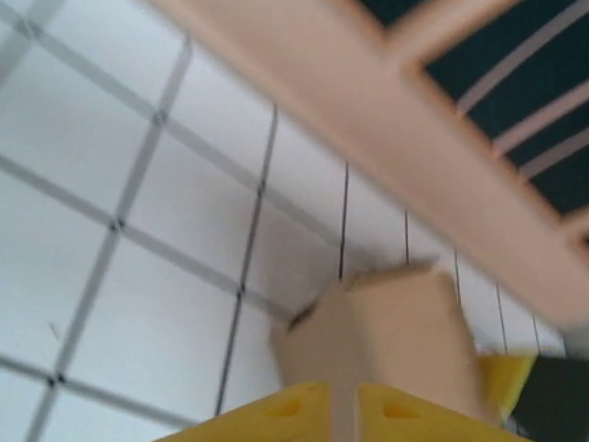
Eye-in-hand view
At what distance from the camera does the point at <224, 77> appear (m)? 0.481 metres.
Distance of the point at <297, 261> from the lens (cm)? 45.2 centimetres.
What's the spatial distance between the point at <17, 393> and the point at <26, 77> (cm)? 19.0 centimetres.
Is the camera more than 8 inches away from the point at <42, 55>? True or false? True.
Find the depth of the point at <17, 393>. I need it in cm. 27.0 centimetres.
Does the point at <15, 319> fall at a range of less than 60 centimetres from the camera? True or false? True.
